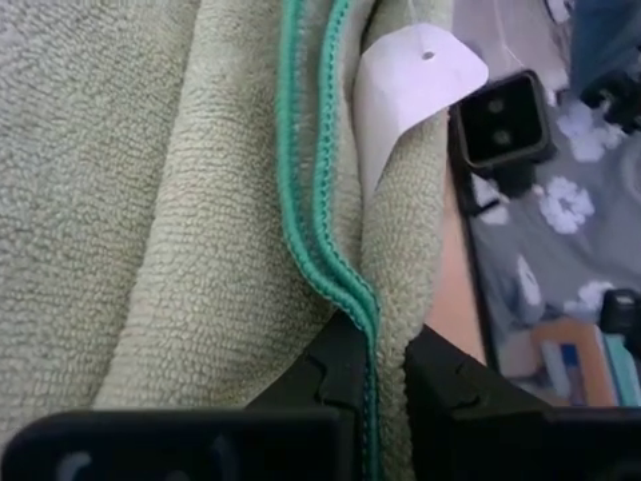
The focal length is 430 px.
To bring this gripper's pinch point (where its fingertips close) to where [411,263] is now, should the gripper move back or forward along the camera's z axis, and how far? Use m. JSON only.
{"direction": "back", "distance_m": 0.020}

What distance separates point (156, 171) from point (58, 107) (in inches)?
1.03

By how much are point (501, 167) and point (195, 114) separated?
0.177 metres

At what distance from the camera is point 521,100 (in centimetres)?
22.6

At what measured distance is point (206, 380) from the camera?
9.1 centimetres

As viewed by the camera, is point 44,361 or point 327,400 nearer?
point 327,400

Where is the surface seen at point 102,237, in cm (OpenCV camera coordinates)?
(-5.0, -0.1, 10.1)

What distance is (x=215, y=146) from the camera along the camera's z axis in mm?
108

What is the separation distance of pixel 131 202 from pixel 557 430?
0.103m

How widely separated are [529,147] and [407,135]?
0.148 metres

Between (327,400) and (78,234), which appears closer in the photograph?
(327,400)

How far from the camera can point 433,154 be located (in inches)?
4.08

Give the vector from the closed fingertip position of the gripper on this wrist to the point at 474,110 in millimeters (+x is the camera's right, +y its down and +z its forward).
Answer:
(71, -91, 124)

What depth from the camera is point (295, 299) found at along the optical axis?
10.2 cm

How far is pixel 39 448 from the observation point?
0.117ft

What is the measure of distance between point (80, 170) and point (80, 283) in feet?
0.086

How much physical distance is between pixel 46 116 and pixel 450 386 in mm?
100

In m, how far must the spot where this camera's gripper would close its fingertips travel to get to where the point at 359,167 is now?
0.039

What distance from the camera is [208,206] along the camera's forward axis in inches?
4.00

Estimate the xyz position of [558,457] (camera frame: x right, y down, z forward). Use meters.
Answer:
(0.020, 0.018, 0.035)

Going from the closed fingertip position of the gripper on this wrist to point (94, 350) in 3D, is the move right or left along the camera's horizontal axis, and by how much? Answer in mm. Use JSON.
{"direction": "left", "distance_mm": 62}

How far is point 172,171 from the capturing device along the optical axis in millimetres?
107

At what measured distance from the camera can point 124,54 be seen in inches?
4.40

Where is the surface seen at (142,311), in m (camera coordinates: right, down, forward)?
(-0.038, 0.015, 0.093)
